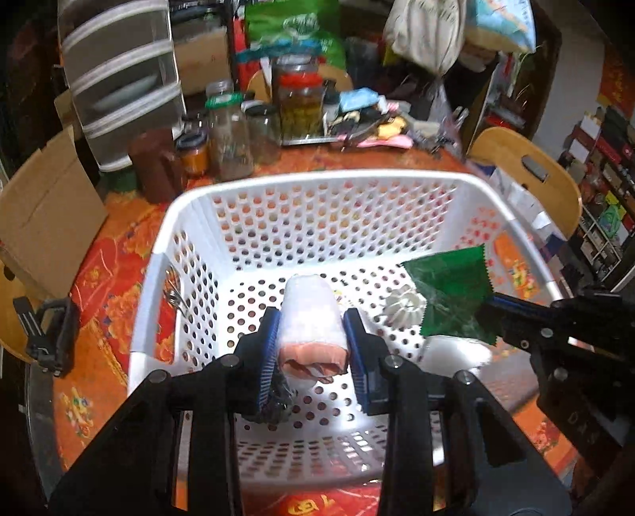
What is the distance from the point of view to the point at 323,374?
0.098m

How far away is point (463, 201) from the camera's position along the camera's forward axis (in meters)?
0.221

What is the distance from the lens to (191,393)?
66 millimetres

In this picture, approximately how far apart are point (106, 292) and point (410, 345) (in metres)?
0.409

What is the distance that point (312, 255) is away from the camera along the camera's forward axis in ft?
0.877

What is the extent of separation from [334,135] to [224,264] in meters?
0.357

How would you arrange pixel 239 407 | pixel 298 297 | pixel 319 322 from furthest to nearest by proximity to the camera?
pixel 298 297 → pixel 319 322 → pixel 239 407

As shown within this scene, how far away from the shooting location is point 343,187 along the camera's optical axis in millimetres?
209

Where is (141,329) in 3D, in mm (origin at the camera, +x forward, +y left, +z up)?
(118, 104, -47)

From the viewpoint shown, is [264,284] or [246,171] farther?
[246,171]

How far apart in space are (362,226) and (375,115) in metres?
0.379

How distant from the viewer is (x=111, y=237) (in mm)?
328

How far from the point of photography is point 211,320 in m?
0.224

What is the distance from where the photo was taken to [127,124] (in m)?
0.303

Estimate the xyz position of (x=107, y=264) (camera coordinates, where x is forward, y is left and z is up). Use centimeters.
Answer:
(29.3, 32.7, -2.0)

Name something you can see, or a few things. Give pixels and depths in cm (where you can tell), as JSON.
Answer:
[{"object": "packet", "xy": [453, 294]}, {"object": "white perforated basket", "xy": [318, 187], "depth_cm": 20.6}]

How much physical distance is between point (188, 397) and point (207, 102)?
0.392 meters

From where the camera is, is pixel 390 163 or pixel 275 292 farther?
pixel 390 163
